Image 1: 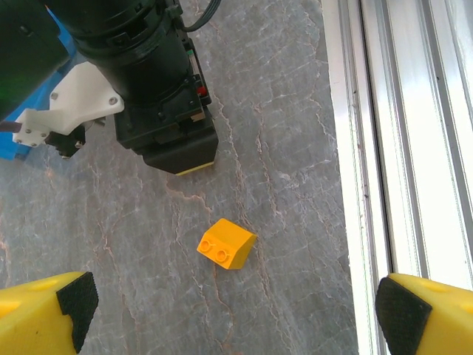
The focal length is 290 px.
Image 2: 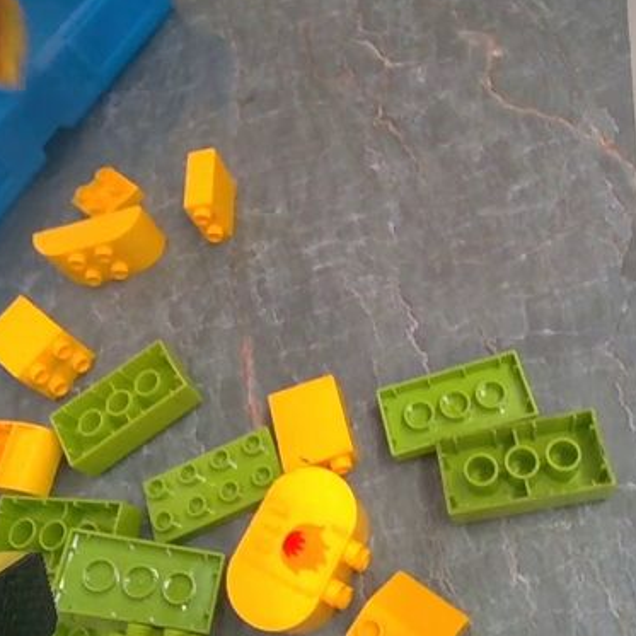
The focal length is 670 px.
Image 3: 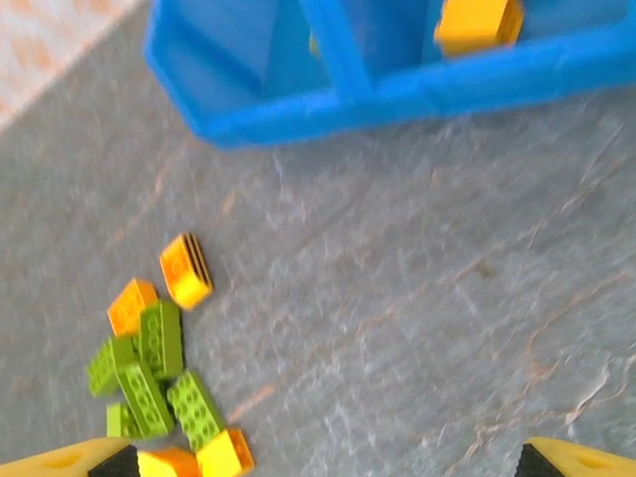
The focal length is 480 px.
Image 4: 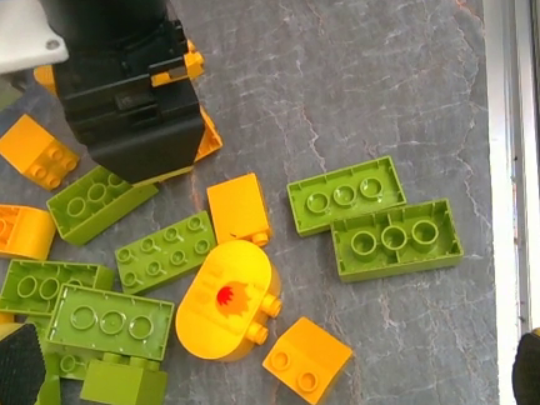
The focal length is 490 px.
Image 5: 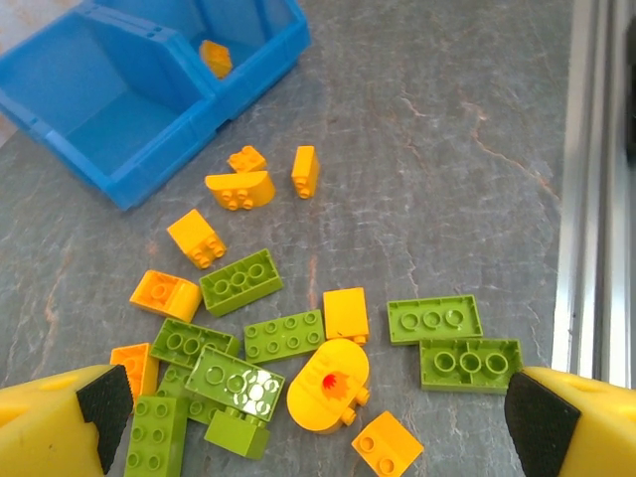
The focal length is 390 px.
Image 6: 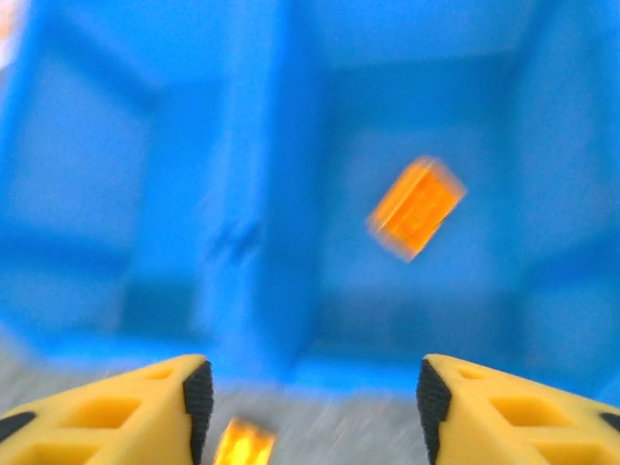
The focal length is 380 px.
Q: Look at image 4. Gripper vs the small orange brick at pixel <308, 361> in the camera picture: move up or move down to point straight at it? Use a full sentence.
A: Going by the hand-eye camera, the hand must shift toward the small orange brick at pixel <308, 361> down.
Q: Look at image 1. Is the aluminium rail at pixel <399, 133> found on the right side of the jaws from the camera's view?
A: Yes
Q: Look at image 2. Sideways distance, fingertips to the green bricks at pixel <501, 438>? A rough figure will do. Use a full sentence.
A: The horizontal offset in the image from the tool tip to the green bricks at pixel <501, 438> is 5 cm to the right.
